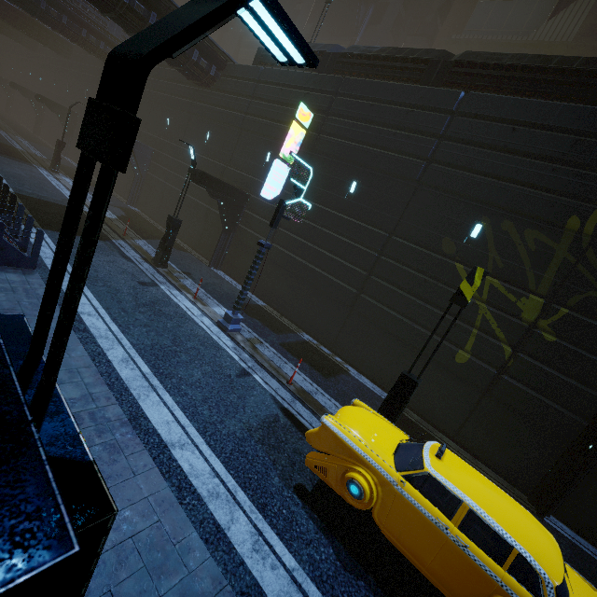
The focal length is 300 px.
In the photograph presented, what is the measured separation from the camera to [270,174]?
48.8 ft

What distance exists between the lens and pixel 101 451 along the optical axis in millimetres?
4977

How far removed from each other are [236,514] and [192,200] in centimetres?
1985

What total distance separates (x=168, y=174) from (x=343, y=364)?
1950 centimetres

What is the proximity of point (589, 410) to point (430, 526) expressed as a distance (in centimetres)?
811

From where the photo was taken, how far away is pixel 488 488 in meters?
5.01

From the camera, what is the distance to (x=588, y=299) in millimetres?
9391

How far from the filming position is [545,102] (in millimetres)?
10109

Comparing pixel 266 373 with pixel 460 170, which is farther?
pixel 460 170

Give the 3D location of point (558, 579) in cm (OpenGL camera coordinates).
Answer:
(351, -379, -403)

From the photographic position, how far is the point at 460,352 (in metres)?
11.1

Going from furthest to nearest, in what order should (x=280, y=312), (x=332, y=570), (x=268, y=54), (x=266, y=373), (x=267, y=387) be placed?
1. (x=268, y=54)
2. (x=280, y=312)
3. (x=266, y=373)
4. (x=267, y=387)
5. (x=332, y=570)

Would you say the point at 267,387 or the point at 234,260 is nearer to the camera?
the point at 267,387

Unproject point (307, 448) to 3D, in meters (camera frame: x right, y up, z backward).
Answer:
(0.22, -3.65, -7.27)

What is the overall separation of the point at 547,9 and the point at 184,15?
36.0m

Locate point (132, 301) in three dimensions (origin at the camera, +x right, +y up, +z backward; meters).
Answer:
(-5.60, -0.11, -10.09)

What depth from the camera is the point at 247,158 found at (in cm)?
1820

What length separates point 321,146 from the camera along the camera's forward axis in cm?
1502

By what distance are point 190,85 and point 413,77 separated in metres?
16.6

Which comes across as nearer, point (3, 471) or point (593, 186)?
point (3, 471)

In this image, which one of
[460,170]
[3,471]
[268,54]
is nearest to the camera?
[3,471]

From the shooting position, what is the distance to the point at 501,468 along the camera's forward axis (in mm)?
10367

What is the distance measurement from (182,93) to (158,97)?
3.41 meters
